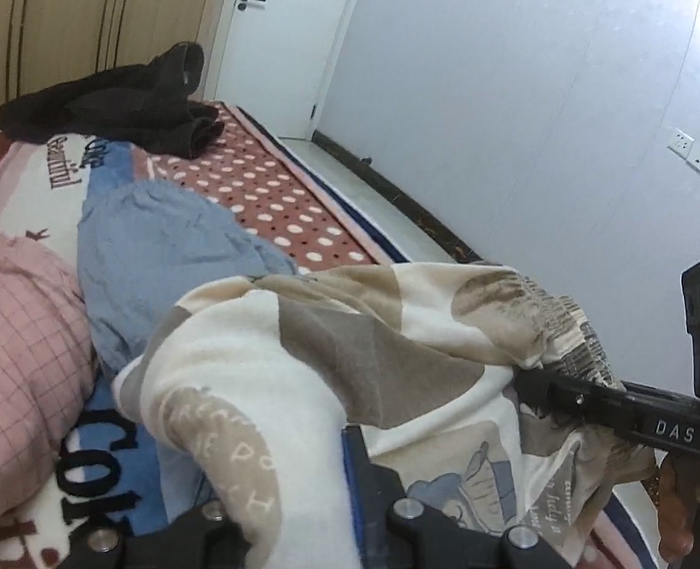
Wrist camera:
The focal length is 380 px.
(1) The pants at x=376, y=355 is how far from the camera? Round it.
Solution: 17 cm.
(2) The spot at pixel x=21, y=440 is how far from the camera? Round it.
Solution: 15 cm.
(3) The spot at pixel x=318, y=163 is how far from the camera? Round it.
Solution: 239 cm.
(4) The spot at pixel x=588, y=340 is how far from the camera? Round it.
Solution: 19 cm.
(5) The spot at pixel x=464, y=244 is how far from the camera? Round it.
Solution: 180 cm.
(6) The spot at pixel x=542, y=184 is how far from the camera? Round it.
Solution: 143 cm.
